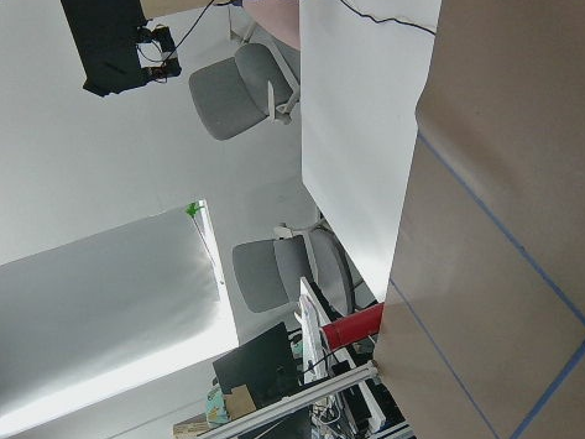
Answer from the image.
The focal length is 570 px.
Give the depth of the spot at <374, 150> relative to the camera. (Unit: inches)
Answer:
Depth: 52.1 in.
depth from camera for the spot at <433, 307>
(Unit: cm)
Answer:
About 105.7 cm from the camera.
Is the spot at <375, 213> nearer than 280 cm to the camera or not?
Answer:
Yes.
